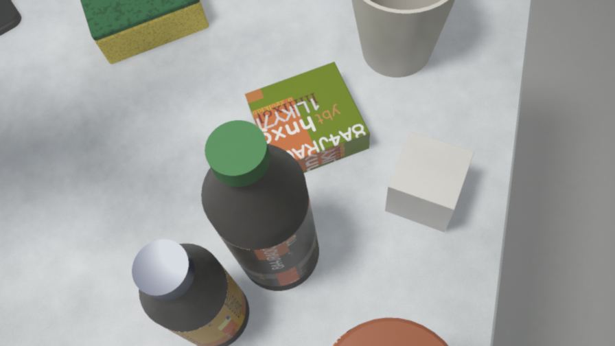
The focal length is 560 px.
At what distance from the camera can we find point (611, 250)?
3.401 ft

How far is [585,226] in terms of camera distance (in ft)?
3.475

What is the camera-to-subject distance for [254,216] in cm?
28.9

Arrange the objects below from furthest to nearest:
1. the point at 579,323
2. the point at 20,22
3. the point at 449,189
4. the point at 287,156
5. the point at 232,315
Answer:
the point at 579,323 → the point at 20,22 → the point at 449,189 → the point at 232,315 → the point at 287,156

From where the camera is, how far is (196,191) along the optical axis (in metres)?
0.446

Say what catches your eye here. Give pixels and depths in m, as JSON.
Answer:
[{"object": "box", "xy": [310, 117], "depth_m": 0.435}, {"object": "bottle", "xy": [190, 293], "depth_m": 0.302}, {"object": "block", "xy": [427, 181], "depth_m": 0.383}]

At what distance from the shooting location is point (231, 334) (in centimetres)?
37.6

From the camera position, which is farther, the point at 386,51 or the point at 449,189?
the point at 386,51

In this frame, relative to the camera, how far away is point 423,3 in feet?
1.535

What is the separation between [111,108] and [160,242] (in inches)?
9.13

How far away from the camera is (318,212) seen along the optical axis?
430 millimetres

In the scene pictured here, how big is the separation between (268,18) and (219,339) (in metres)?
0.294

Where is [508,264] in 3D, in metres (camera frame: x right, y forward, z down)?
(0.375, 1.040, 0.171)

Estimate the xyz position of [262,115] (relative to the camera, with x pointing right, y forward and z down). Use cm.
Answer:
(-3.5, 43.9, -4.5)

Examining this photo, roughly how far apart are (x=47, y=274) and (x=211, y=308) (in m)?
0.182

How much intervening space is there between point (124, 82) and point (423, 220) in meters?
0.288

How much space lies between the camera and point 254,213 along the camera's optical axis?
28.8 centimetres

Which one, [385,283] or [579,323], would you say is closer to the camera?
[385,283]
